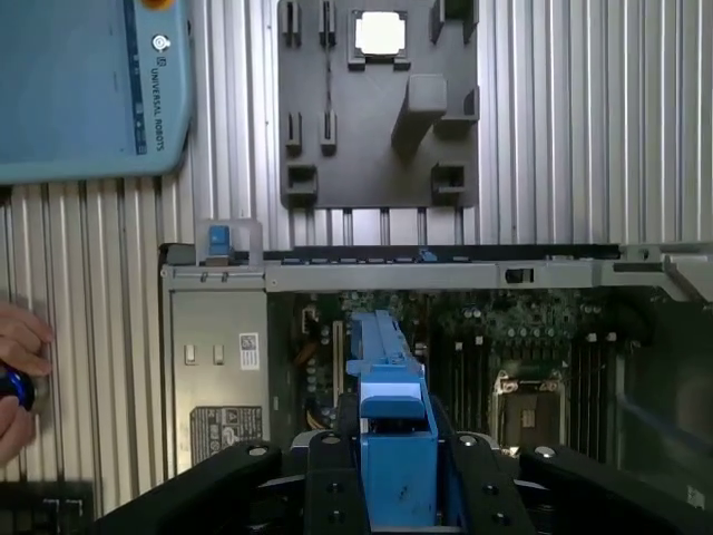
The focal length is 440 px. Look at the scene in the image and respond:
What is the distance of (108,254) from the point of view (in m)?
0.465

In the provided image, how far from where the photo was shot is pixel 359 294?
0.449m

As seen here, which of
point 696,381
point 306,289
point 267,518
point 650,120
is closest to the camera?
point 267,518

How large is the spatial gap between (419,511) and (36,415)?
1.711ft

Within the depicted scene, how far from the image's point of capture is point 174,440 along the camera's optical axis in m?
0.304

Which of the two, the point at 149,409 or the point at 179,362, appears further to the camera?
the point at 149,409

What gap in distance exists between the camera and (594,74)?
460 millimetres

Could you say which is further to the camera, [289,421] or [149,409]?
[149,409]

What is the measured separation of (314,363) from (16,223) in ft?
1.168

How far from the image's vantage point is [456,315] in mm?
450

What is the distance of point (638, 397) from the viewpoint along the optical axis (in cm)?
42.1

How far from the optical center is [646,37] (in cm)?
46.0

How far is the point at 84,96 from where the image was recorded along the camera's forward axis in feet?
1.406

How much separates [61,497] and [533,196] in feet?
1.947

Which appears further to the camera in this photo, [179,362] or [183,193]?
[183,193]

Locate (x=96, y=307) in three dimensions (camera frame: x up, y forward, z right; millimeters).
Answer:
(-37, 470, -280)

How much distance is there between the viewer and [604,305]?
17.71 inches

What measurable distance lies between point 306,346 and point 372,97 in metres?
0.262

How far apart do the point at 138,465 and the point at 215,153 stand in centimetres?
35.2

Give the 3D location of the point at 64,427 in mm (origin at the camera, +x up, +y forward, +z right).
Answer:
(-170, 477, -321)

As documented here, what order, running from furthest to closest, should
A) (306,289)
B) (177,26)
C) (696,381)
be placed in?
(177,26) → (696,381) → (306,289)

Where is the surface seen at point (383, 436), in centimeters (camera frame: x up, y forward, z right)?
(-4.2, 11.3, 0.7)

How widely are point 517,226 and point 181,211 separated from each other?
0.357 metres
